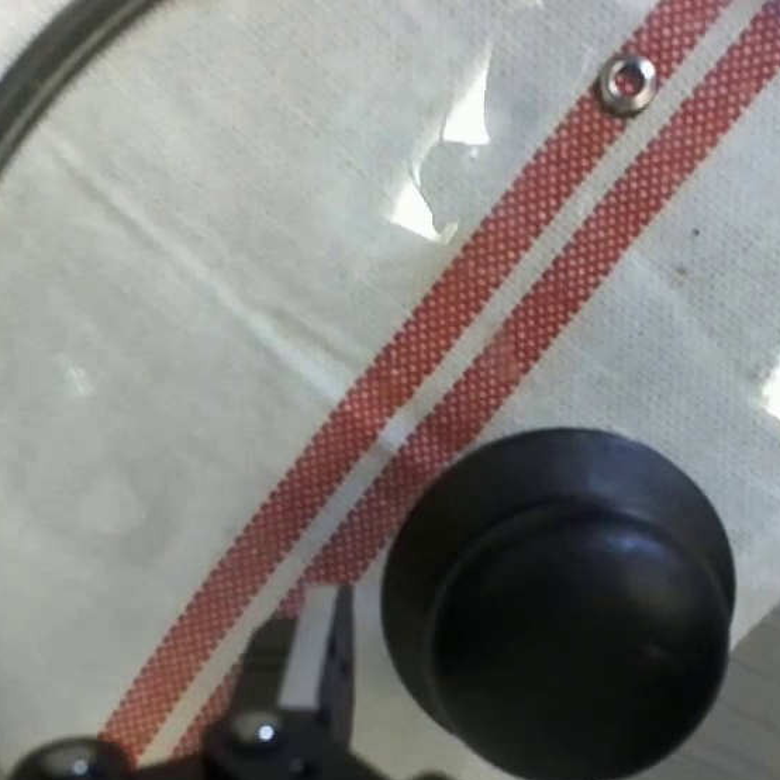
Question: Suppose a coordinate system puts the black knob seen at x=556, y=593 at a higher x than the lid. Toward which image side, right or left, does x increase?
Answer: right

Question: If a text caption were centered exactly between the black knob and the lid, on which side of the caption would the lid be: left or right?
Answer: left

